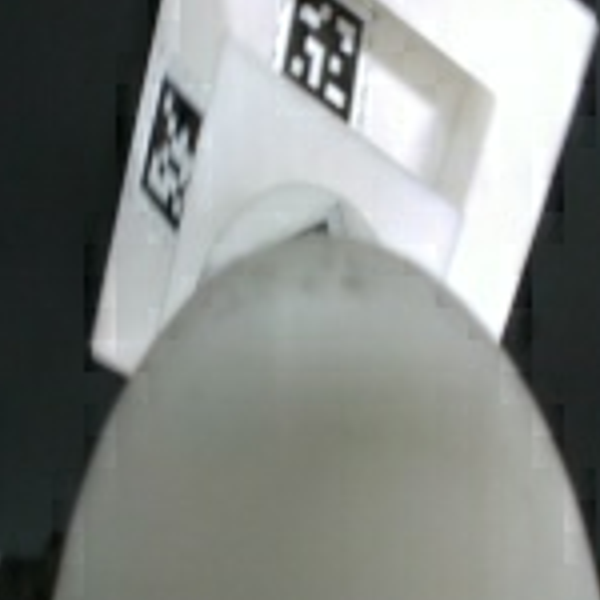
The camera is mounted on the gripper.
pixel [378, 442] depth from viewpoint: 6.9 cm
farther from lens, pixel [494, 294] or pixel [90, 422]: Pixel [90, 422]
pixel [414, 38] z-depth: 18.1 cm
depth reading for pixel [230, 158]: 13.3 cm
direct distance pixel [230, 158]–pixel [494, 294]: 8.3 cm
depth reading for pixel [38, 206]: 19.1 cm
